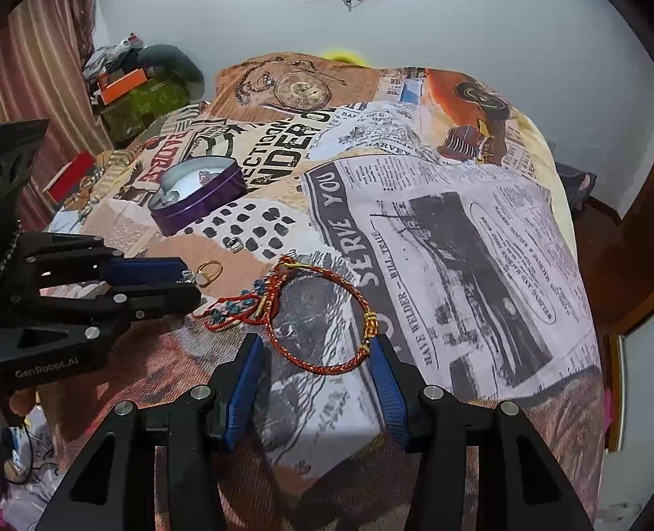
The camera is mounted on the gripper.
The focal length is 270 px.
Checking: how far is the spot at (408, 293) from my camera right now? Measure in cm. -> About 15.1 centimeters.
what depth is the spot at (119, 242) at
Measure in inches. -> About 9.0 inches.
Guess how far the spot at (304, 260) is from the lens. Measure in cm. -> About 16.1 centimeters.
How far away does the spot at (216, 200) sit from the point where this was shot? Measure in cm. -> About 23.7 centimeters.
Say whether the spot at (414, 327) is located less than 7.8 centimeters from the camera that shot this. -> Nope.
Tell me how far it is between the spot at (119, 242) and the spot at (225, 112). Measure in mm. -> About 404 millimeters.
